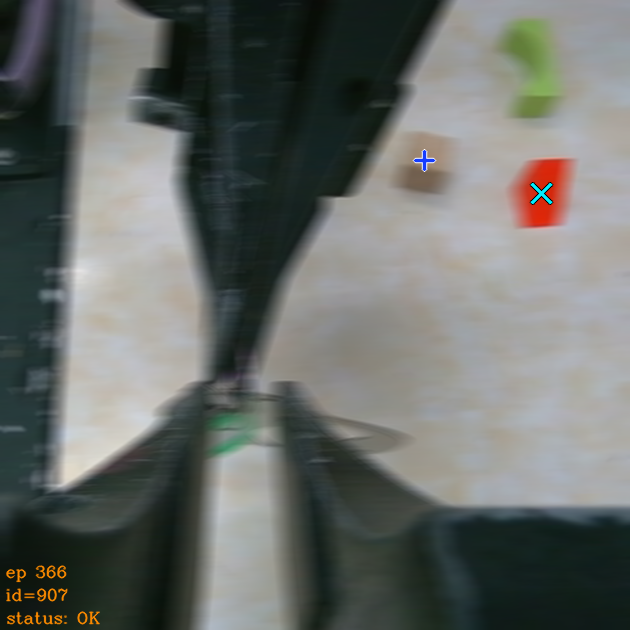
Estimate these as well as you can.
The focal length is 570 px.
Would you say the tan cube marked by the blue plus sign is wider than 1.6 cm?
Yep.
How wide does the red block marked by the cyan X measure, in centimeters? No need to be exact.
Approx. 3 cm.
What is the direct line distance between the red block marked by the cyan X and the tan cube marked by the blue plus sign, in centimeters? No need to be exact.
Approx. 9 cm.
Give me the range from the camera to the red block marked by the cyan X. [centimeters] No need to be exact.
Approx. 40 cm.
